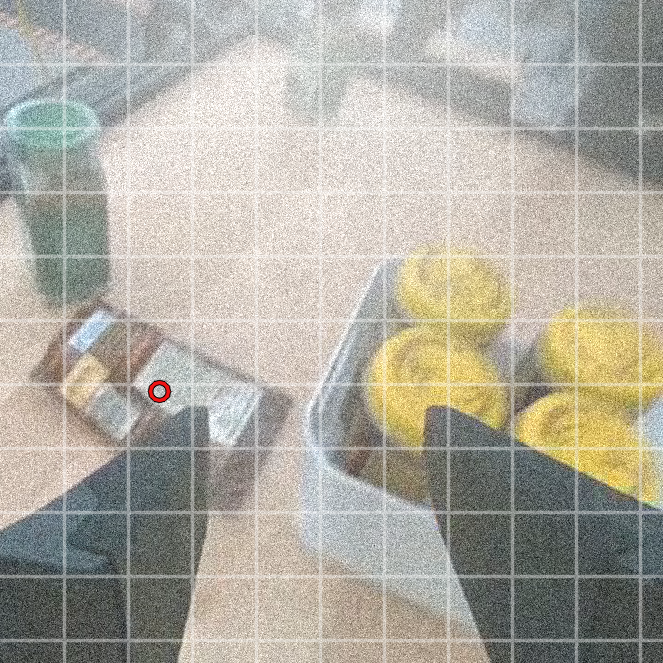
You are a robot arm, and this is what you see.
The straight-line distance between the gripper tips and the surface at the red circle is 22 centimeters.
